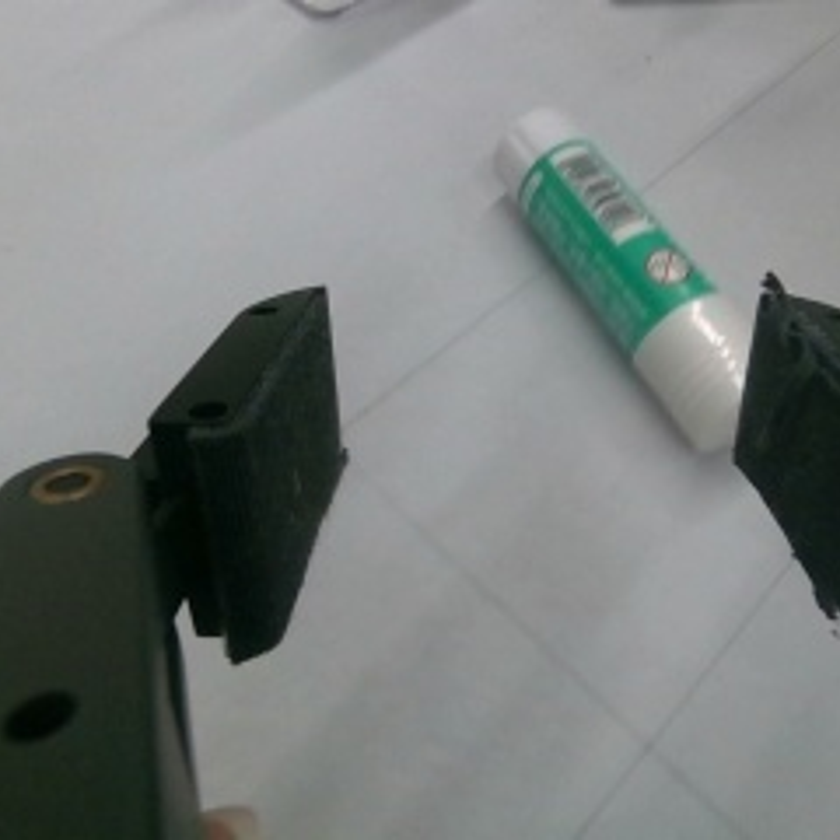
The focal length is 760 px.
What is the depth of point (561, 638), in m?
0.153
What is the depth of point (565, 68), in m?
0.245
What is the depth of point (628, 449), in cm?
17.5
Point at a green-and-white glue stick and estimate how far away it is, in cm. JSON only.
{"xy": [677, 323], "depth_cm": 16.5}
